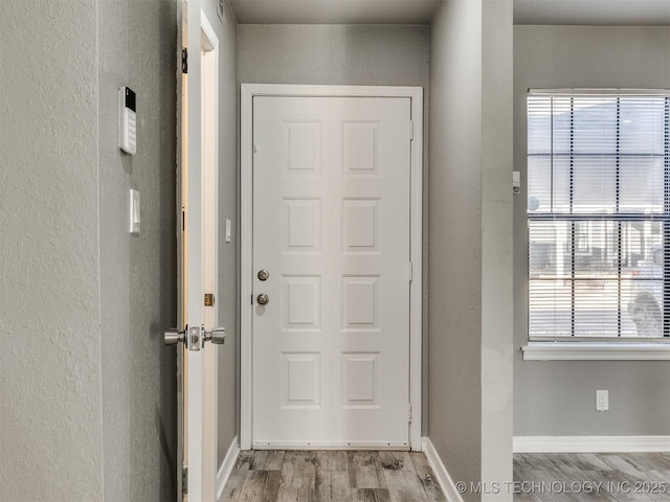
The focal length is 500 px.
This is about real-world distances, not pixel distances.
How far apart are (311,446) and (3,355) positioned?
7.14ft

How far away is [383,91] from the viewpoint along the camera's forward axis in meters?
2.94

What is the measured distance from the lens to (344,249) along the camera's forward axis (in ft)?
9.68

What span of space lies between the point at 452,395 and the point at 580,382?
109 centimetres

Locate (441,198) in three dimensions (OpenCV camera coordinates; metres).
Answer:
(0.57, -0.28, 2.65)

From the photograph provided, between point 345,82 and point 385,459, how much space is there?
7.26 ft

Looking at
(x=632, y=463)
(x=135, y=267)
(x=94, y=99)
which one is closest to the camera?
(x=94, y=99)

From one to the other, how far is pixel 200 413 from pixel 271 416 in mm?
1765

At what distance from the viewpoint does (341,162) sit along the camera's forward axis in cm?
294

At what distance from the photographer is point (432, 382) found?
284 centimetres

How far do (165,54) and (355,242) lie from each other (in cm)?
166

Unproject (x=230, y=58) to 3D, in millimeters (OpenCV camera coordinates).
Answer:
(-575, -1066, 2732)

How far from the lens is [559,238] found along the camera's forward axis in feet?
9.81

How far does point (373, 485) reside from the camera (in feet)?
8.24

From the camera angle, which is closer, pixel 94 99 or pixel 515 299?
pixel 94 99

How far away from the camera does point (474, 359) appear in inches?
79.5

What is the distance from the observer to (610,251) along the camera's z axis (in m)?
3.00

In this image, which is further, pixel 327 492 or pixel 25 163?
pixel 327 492

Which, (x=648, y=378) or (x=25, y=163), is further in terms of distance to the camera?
(x=648, y=378)

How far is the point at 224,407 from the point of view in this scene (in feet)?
8.53

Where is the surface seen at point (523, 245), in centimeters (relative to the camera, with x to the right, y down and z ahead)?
(113, -3, 297)

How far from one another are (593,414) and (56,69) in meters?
3.19

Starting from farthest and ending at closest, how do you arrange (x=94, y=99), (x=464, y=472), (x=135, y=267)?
(x=464, y=472) → (x=135, y=267) → (x=94, y=99)
